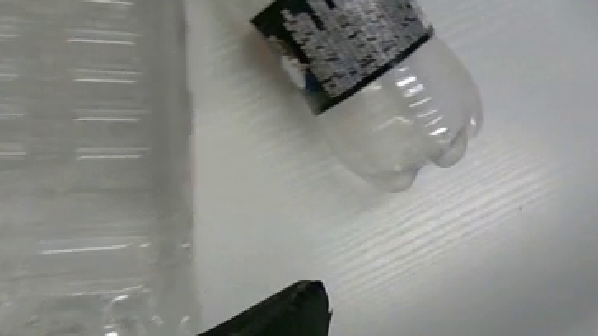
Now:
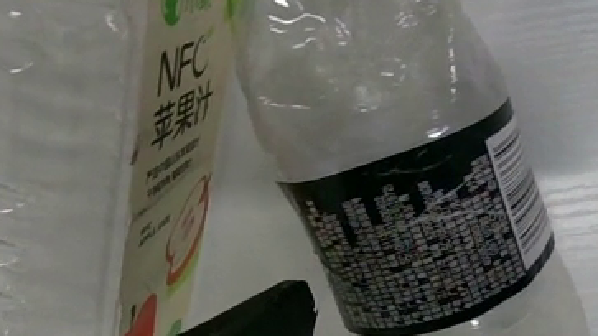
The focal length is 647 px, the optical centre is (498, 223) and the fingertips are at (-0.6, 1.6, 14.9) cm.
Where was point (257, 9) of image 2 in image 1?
out of view
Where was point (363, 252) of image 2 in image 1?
[328, 32]
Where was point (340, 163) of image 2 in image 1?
out of view
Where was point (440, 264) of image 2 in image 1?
[378, 25]
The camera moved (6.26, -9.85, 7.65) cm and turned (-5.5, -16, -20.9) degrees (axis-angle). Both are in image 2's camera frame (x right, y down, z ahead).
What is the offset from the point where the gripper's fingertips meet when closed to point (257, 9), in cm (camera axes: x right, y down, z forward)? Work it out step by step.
Same point in image 1: out of view, so can't triangulate
Estimated depth ≈ 13.3 cm
Right of the camera = (x - centre x) * depth / focal length = (257 - 498) * 13.3 / 647 = -5.0 cm
Down from the camera = (y - centre y) * depth / focal length = (9 - 223) * 13.3 / 647 = -4.4 cm
From the fingertips = (right, down, depth) - fingertips = (-5.0, -4.4, 13.3) - (-0.6, 1.6, 14.9) = (-4.4, -6.0, -1.6) cm
Would the fingertips close on that exact spot? no
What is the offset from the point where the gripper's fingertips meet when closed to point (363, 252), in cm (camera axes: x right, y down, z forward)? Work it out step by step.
Same point in image 1: (328, 32)
Lens distortion: small
Without the rotation = (328, 32) rotated by (5.5, 16, 20.9) degrees = (597, -49)
Parallax in y = -49 - 252 = -301 px
Pixels from centre = -49 - 223 = -272 px
Depth = (focal length * move down - pixels from centre * move ahead) / parallax = (647 * (-9.85) - (-272) * 7.65) / (-301) = (-6372.95 - (-2080.8)) / (-301) = -4292.15 / (-301) = 14.3 cm
Right of the camera = (x - centre x) * depth / focal length = (363 - 498) * 14.3 / 647 = -3.0 cm
Down from the camera = (y - centre y) * depth / focal length = (252 - 223) * 14.3 / 647 = 0.6 cm
From the fingertips = (right, down, depth) - fingertips = (-3.0, 0.6, 14.3) - (-0.6, 1.6, 14.9) = (-2.4, -1.0, -0.6) cm
Would the fingertips close on that exact spot? maybe
